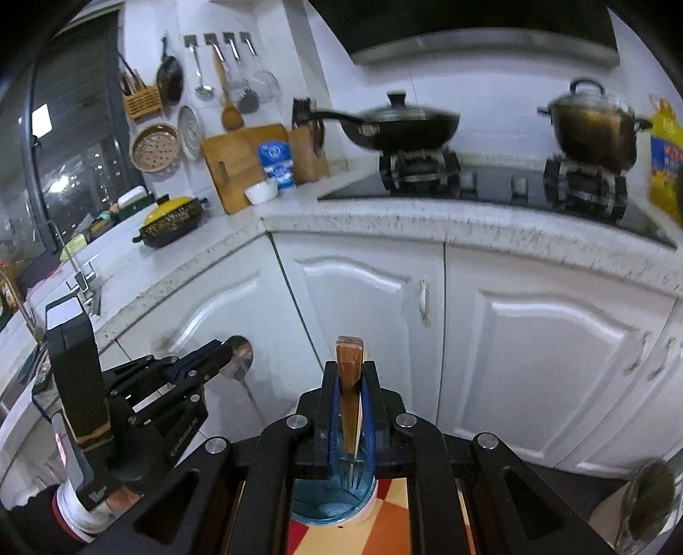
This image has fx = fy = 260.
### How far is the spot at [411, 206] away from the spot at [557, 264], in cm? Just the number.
25

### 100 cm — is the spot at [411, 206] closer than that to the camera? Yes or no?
yes

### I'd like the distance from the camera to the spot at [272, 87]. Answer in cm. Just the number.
75

